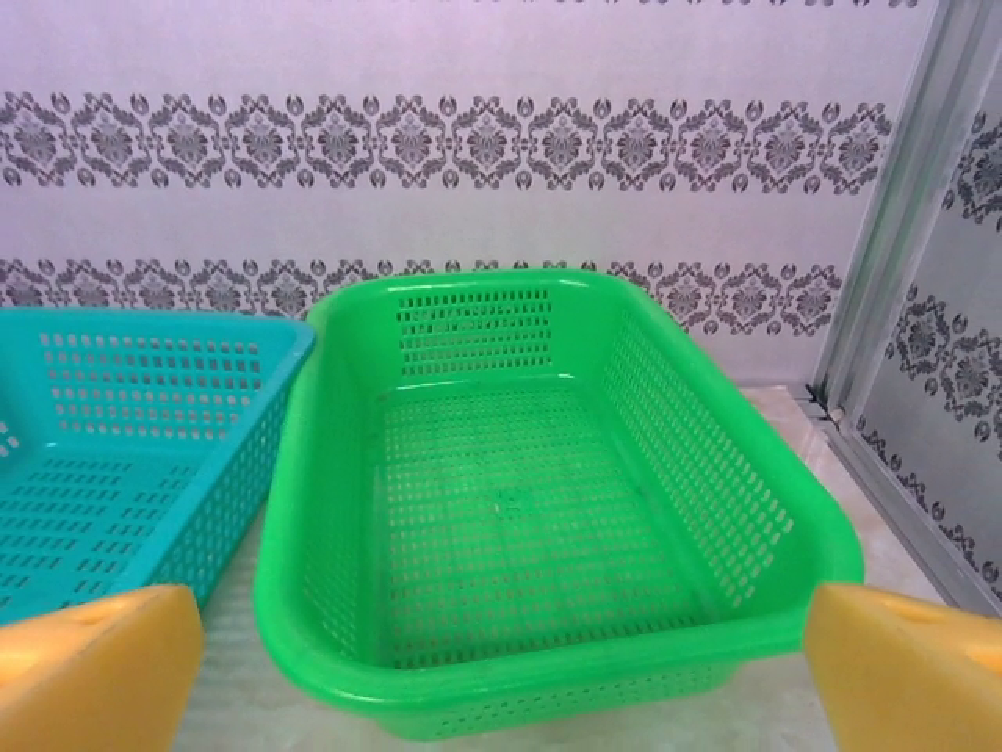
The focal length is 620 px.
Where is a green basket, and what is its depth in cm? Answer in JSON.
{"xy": [537, 517], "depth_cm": 41.4}
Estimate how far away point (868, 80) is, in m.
0.466
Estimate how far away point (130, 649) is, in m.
0.078
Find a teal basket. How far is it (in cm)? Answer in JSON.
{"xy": [141, 415], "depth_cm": 46.1}
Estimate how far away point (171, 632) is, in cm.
8.7
